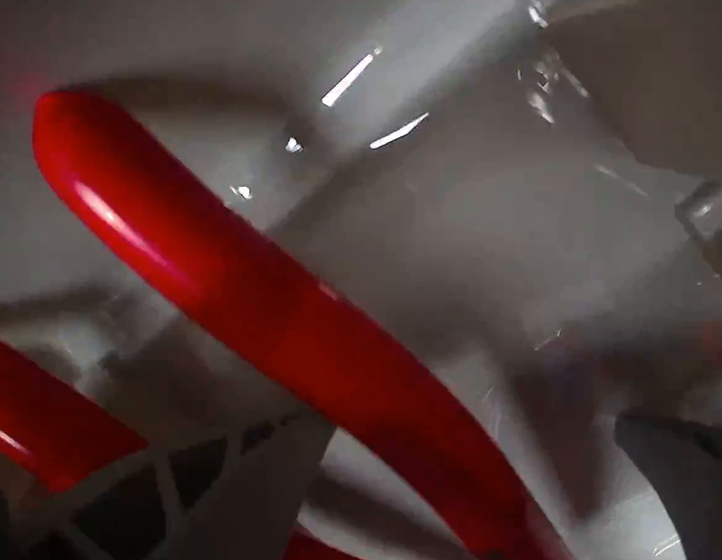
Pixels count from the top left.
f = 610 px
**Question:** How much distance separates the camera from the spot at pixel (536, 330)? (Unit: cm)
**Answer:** 10.9 centimetres

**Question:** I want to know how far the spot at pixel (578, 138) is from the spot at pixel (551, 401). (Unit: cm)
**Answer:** 5.2 centimetres

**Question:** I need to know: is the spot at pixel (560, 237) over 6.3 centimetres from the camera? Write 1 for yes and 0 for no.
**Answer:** 1

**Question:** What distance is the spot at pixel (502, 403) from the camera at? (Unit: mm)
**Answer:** 117 millimetres

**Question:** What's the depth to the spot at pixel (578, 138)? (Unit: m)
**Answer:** 0.094 metres

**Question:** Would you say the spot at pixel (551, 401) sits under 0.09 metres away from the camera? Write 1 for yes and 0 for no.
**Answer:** 0

